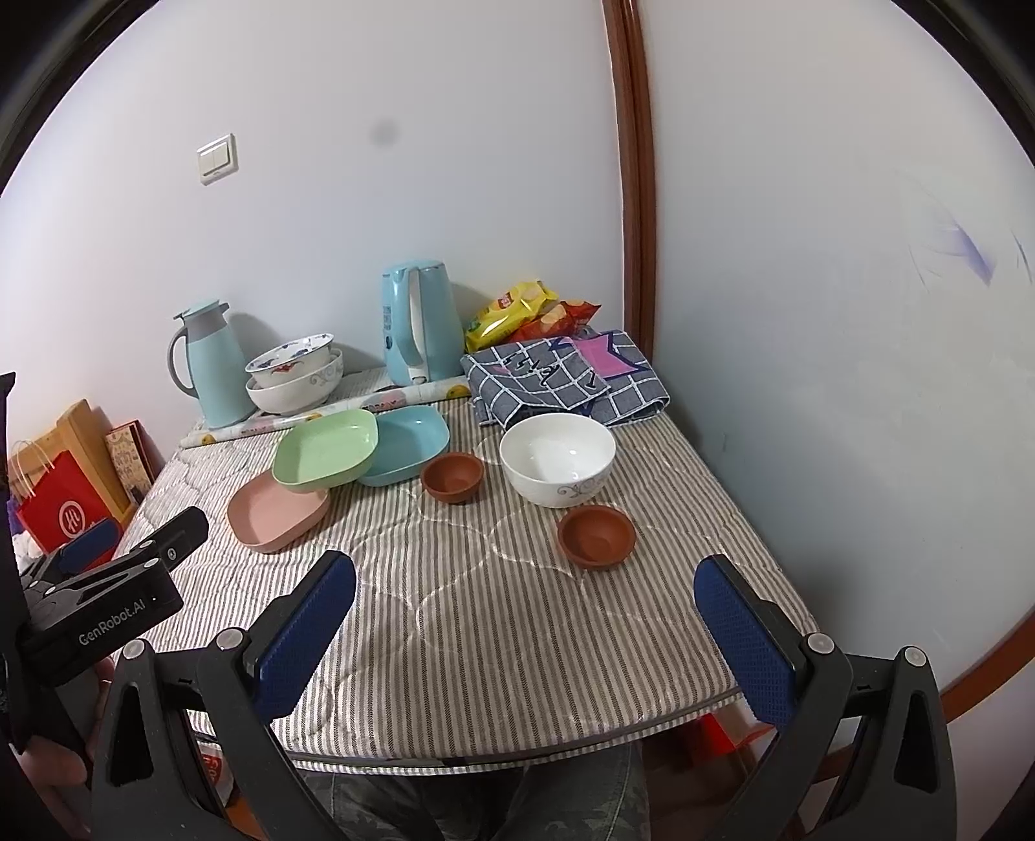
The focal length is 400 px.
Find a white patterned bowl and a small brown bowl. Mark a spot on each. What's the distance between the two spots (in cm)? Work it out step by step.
White patterned bowl: at (558, 459), depth ≈ 46.0 cm
Small brown bowl: at (598, 535), depth ≈ 37.3 cm
Difference in the image plane ≈ 7.7 cm
Depth difference = 46.0 − 37.3 = 8.7 cm
Straight-line distance = √(difference in the image plane² + depth difference²) = √(7.7² + 8.7²) = 11.6 cm
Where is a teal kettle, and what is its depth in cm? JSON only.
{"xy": [213, 351], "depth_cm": 55.5}
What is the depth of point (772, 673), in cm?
6.2
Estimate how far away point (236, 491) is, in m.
0.432
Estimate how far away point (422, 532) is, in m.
0.405
